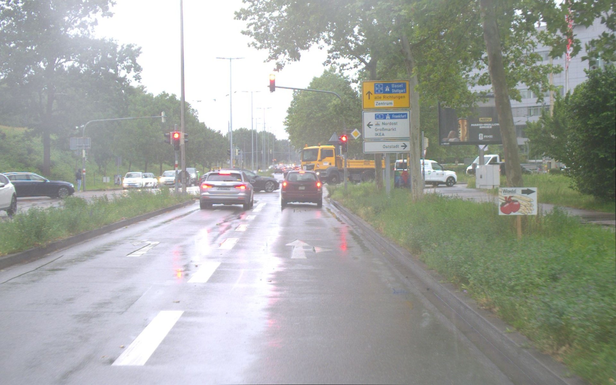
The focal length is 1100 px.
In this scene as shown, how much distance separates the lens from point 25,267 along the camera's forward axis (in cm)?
1669

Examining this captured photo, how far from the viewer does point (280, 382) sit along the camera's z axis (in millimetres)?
7939

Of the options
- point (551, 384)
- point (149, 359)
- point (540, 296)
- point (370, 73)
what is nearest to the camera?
point (551, 384)

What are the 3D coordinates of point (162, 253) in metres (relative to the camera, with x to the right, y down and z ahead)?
(-2.49, 1.13, 19.05)

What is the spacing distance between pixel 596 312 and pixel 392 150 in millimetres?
36763

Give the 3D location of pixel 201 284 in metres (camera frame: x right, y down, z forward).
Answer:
(-1.38, 1.26, 14.64)

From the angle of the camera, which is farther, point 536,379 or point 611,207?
point 611,207

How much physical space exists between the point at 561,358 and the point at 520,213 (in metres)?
9.05

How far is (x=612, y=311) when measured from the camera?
8.01 m

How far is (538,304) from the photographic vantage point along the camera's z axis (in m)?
8.43

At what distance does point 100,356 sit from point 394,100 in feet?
119

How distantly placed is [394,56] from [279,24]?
1326cm

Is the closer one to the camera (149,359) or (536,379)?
(536,379)

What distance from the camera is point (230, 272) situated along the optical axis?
16.0 metres

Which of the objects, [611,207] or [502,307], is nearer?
[502,307]

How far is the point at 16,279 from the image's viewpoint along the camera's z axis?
50.1 feet

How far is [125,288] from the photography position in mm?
13906

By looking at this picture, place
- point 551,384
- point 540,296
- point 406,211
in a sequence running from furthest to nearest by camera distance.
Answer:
point 406,211 → point 540,296 → point 551,384

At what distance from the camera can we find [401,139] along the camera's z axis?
44.6 metres

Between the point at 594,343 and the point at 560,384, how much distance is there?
42 centimetres

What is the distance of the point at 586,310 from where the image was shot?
8.11 m

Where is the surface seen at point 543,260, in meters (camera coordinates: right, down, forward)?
(2.37, 0.72, 10.98)

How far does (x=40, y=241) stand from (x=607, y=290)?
38.4 feet
